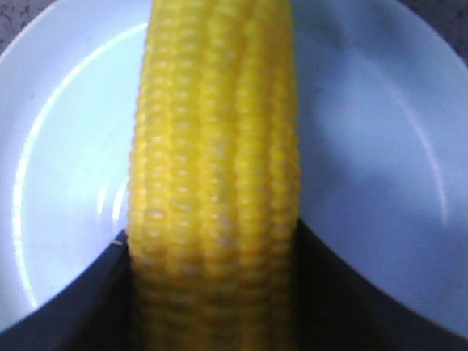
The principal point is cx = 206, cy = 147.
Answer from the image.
Q1. Please provide the x, y, z coordinates, in centimetres, of the corn in a frame centered at the closed fingertips of the gripper and aligned with the camera (x right, y down, z forward).
A1. (-0.1, -2.4, -2.8)

